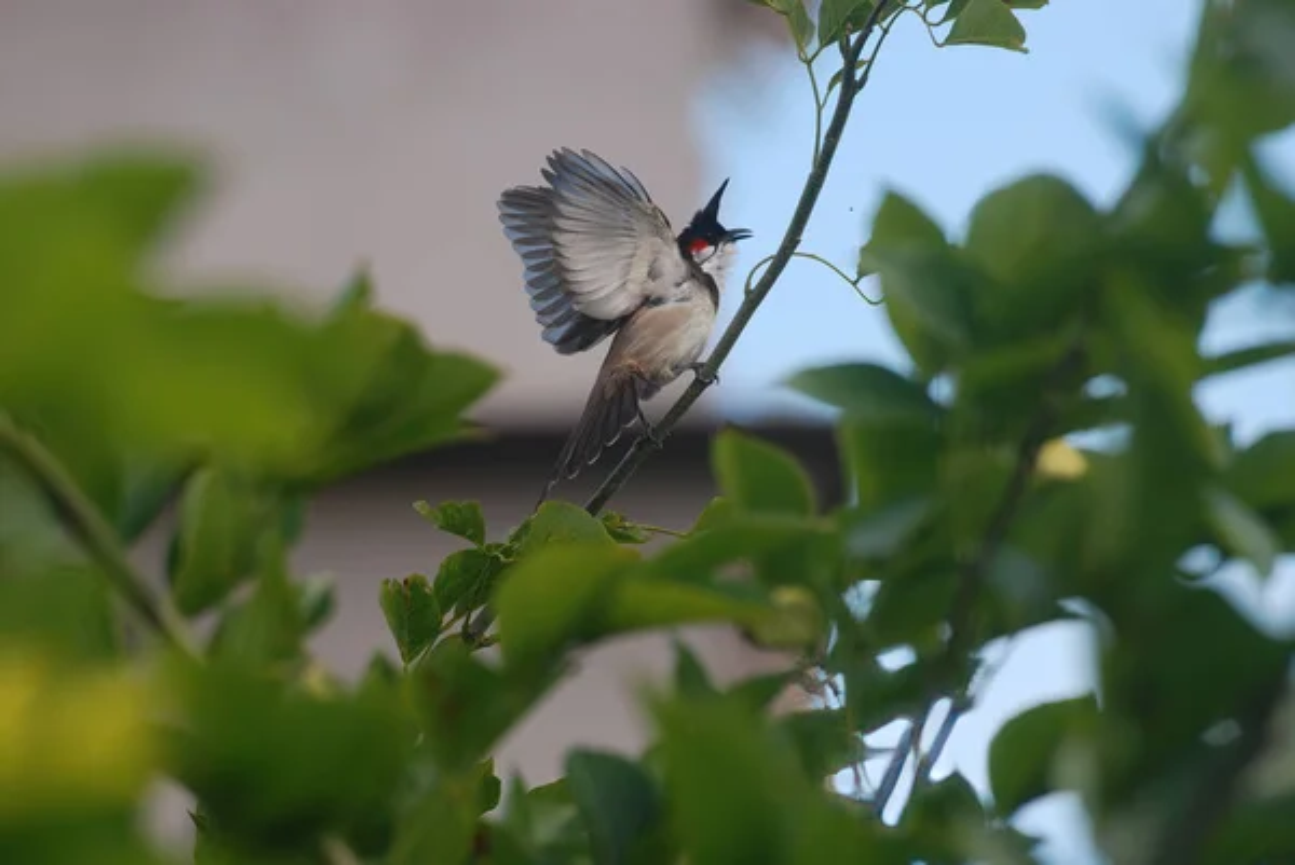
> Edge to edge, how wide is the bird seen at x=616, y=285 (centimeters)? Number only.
9.3
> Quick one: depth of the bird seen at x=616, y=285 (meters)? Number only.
1.296
